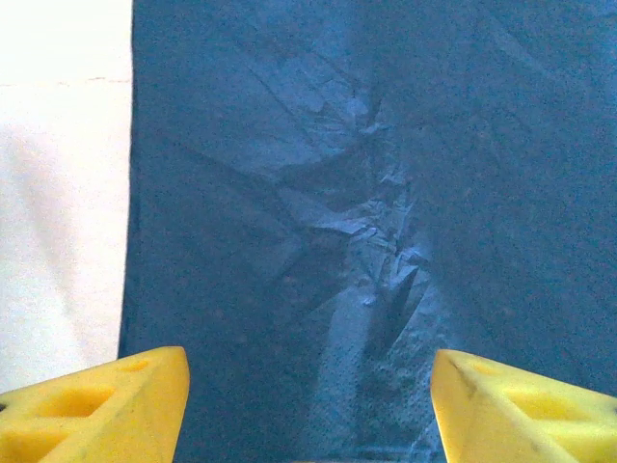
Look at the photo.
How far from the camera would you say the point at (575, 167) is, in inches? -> Approx. 6.0 in.
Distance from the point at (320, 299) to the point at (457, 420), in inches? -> Approx. 2.4 in.
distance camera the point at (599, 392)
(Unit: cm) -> Approx. 14.0 cm.
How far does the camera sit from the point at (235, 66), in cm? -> Approx. 14.0 cm.
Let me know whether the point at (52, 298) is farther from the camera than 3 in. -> Yes.
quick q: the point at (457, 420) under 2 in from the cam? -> No.
